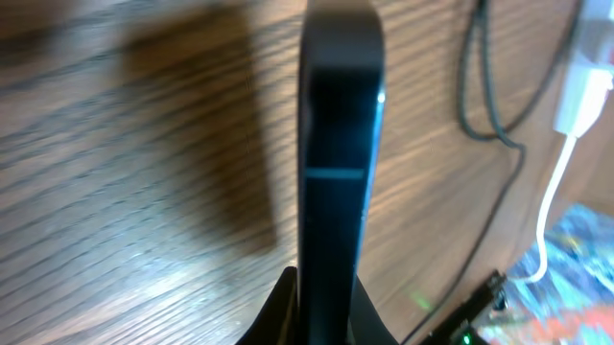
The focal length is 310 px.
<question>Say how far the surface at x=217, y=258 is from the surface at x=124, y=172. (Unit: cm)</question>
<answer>From the surface at x=217, y=258 to the surface at x=124, y=172 it is 6.5 cm.</answer>
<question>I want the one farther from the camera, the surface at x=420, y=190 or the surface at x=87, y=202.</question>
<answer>In terms of distance to the camera, between the surface at x=420, y=190 and the surface at x=87, y=202 the larger belongs to the surface at x=420, y=190.</answer>
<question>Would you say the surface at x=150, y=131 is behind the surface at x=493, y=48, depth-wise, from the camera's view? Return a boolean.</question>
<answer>false</answer>
